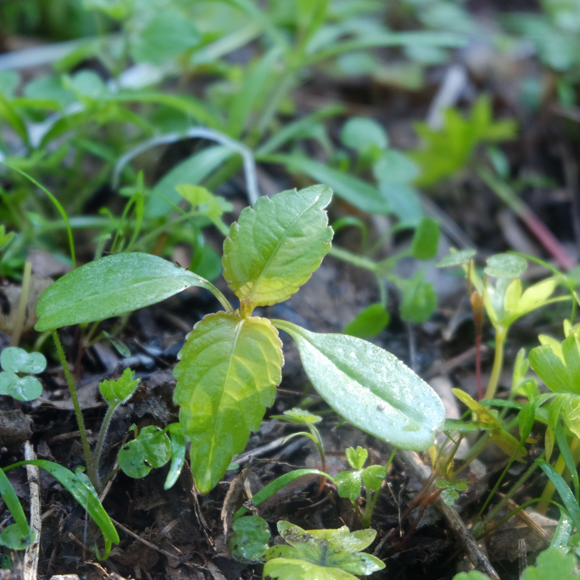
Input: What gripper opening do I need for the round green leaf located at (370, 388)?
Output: My estimate is 0.9 centimetres.
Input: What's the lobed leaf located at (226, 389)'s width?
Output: Somewhere near 1.1 centimetres.
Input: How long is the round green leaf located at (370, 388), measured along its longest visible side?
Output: It comes to about 2.1 centimetres.
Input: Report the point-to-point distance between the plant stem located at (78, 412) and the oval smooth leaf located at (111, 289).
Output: That's roughly 1.5 centimetres.
